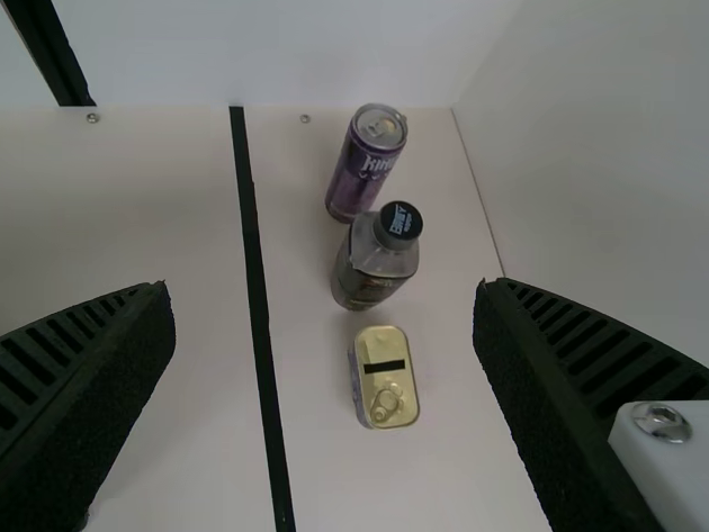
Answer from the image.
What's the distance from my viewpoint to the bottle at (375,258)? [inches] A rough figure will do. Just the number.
15

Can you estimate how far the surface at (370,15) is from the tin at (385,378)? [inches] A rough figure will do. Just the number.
15

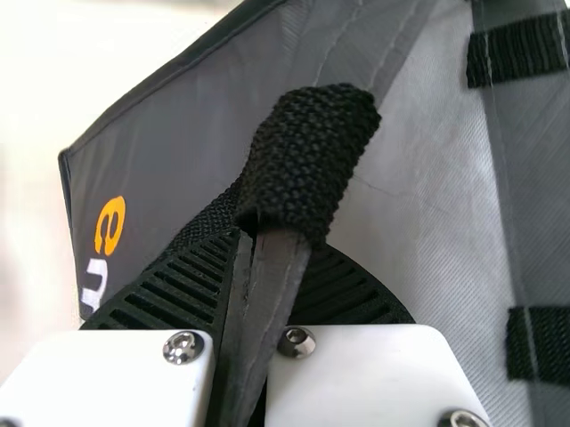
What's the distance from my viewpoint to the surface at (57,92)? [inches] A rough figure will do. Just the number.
17

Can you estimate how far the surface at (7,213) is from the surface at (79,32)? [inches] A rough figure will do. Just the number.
10

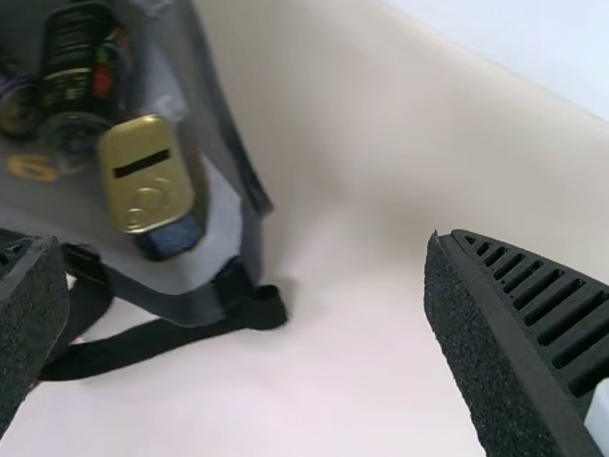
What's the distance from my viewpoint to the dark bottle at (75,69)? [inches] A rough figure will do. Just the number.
16

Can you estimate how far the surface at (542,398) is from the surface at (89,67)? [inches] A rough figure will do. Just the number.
16

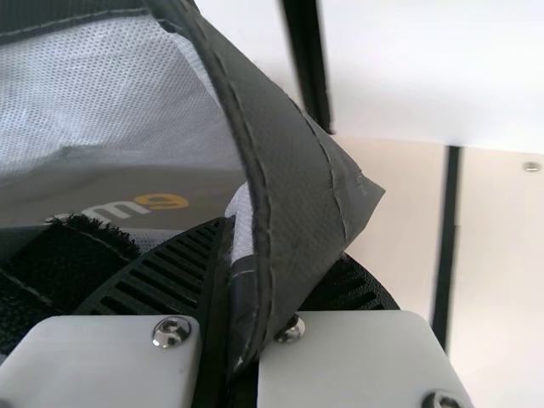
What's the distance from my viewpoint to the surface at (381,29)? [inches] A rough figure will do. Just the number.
13

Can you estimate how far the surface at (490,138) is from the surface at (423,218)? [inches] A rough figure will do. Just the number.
5

